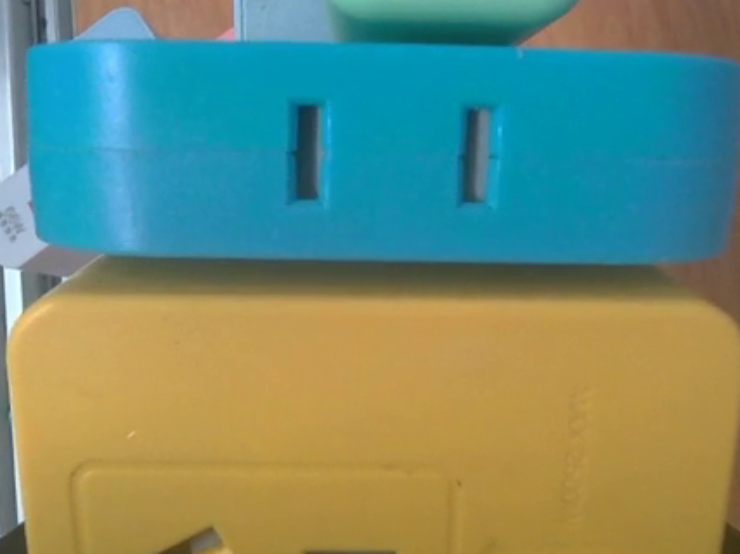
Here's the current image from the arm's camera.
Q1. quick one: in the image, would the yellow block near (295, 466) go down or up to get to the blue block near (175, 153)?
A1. Up

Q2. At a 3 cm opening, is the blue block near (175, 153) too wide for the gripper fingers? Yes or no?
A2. No

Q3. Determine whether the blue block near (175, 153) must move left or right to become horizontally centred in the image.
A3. Right

